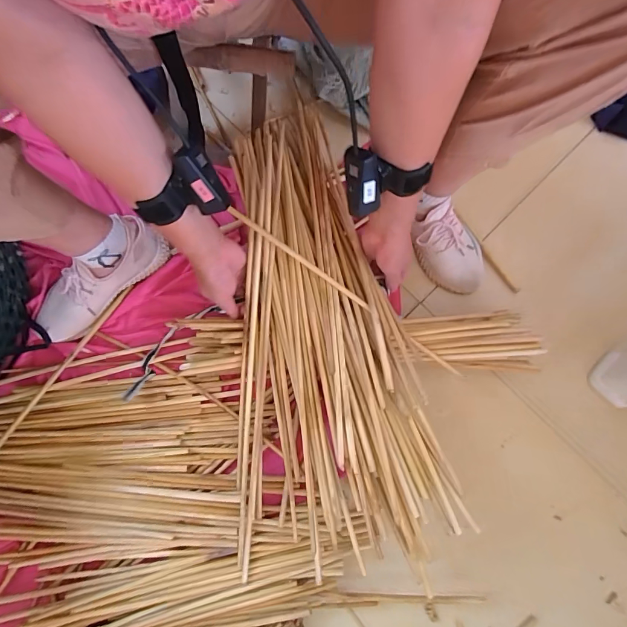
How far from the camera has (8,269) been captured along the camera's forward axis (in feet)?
1.82

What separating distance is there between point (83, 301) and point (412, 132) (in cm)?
49.8

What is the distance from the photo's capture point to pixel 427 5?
25.9 cm

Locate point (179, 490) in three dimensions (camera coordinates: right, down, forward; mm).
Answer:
(-194, 256, 541)

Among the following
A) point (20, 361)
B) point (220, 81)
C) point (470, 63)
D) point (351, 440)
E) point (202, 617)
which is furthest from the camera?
point (220, 81)

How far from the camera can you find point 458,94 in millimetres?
317

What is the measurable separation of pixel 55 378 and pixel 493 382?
2.226 ft

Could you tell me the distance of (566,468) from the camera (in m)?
0.57

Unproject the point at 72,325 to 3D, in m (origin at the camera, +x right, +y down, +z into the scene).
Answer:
(-0.368, 0.018, 0.572)

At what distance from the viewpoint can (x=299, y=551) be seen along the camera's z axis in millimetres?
525

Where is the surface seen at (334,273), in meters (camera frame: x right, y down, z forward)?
(0.030, -0.056, 0.532)

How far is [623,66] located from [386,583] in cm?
61.7

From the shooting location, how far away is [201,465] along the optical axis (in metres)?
0.56

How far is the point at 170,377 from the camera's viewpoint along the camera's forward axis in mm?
579

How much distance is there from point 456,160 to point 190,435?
51.6 cm

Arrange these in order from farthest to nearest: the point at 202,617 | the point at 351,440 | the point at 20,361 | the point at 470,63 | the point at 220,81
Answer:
the point at 220,81 > the point at 20,361 > the point at 202,617 > the point at 351,440 > the point at 470,63

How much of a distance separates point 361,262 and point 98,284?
381mm

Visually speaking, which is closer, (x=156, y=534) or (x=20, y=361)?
(x=156, y=534)

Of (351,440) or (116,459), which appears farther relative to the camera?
(116,459)

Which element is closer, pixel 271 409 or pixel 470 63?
pixel 470 63

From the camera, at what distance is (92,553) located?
51.6cm

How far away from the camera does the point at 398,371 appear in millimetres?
499

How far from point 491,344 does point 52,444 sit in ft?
2.17
